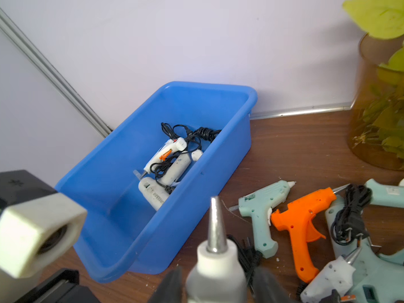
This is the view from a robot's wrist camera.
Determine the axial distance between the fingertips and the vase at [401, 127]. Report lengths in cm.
about 20.6 centimetres
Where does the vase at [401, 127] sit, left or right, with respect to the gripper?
right
